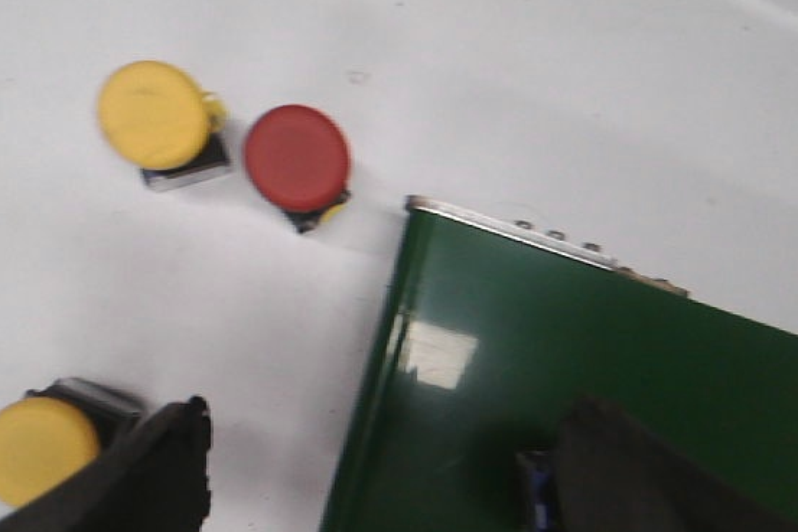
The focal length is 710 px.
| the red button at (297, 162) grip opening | 4 cm |
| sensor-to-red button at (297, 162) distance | 25 cm |
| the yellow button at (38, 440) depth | 24 cm |
